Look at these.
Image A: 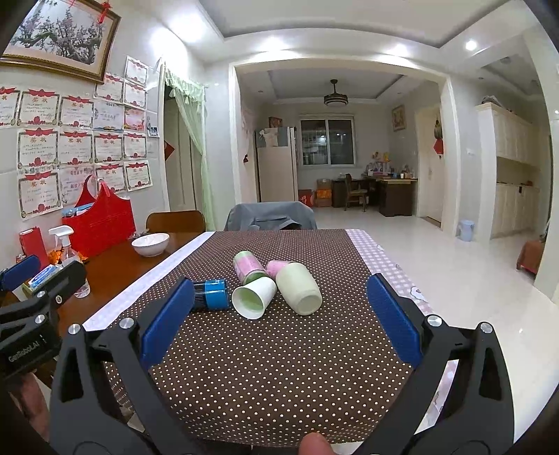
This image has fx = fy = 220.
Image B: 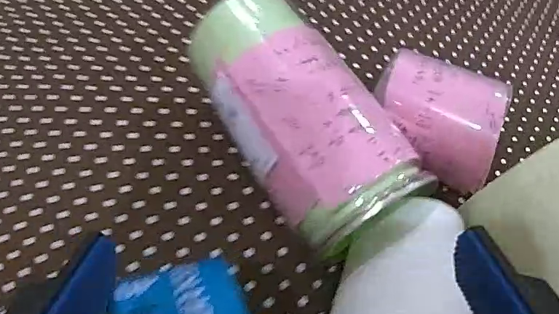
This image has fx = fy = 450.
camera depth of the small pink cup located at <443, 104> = 9 inches.
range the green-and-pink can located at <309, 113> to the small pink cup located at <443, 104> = 3 inches.
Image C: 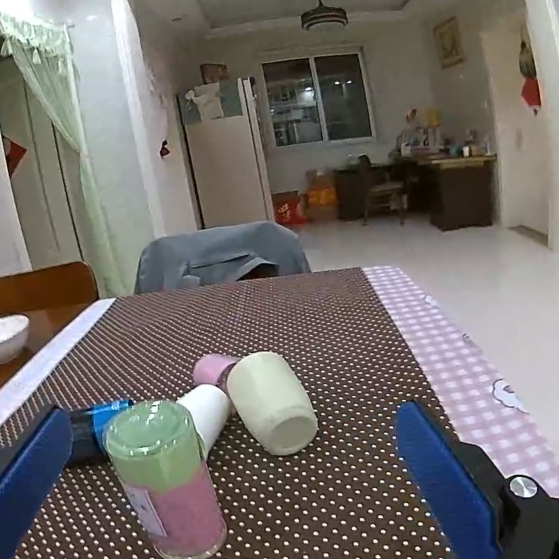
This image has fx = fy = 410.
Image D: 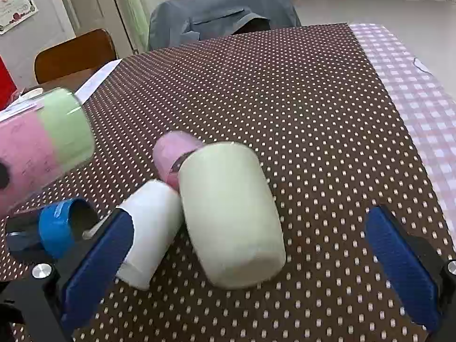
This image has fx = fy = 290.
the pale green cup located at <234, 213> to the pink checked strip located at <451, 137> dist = 11 inches.
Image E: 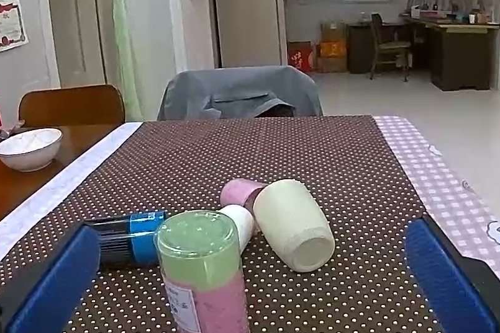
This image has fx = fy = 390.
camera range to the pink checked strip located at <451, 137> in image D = 11 inches.
